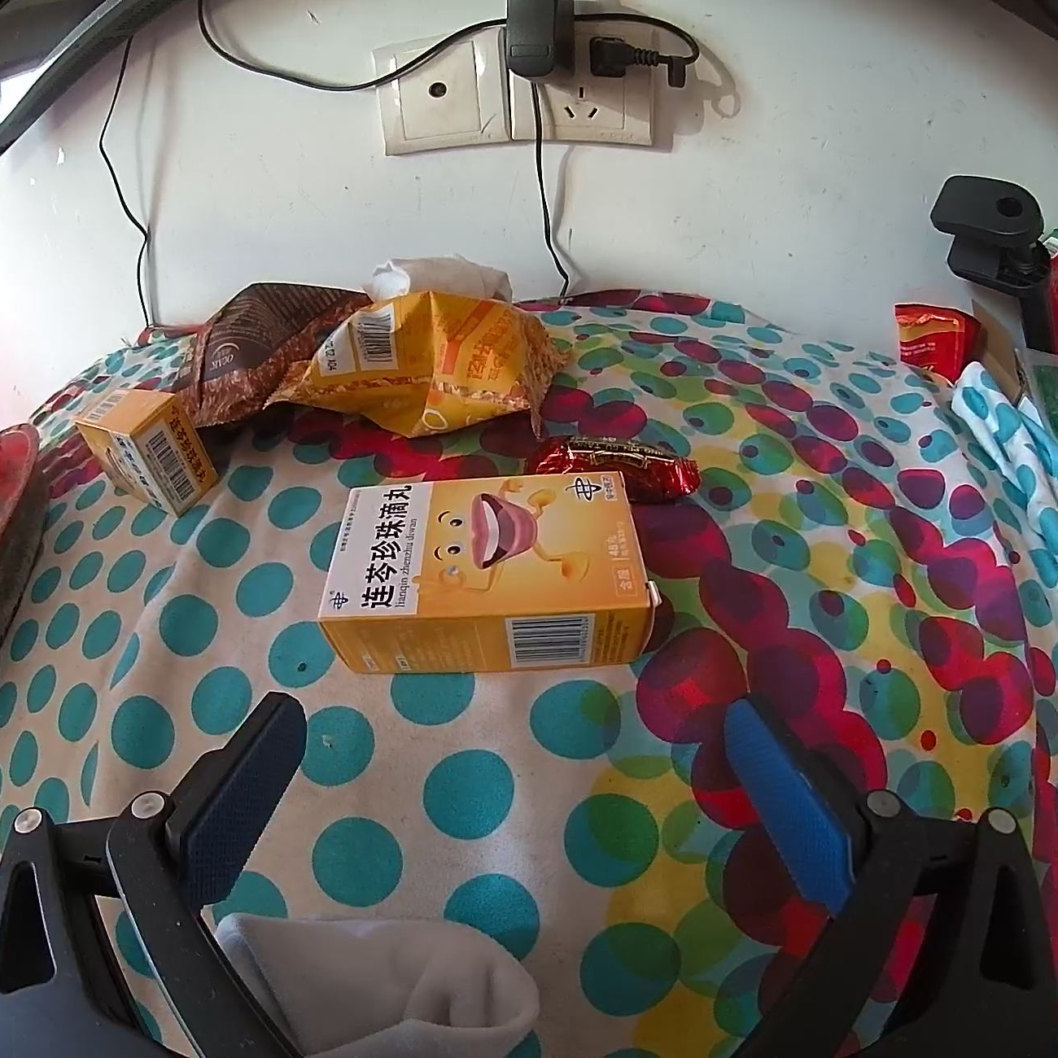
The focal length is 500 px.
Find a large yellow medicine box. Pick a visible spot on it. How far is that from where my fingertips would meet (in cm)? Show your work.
Where the fingertips would meet: pixel (520, 689), depth: about 12.9 cm
Large yellow medicine box: pixel (485, 578), depth: about 12.4 cm
Forward = object depth - fingertip depth = 12.4 - 12.9 = -0.5 cm
Right of the fingertips: about -0.9 cm
Down from the fingertips: about -3.0 cm
Total distance = sqrt(forward^2 + right^2 + down^2) = sqrt((-0.5)^2 + (-0.9)^2 + (-3.0)^2) = 3.2 cm
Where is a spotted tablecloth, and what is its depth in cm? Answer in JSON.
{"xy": [436, 773], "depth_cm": 12.0}
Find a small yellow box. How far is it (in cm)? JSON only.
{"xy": [147, 452], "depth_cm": 17.0}
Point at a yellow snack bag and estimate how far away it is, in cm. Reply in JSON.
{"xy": [436, 358], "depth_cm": 19.8}
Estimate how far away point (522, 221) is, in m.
0.292
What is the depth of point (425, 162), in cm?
25.8
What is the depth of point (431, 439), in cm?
20.9
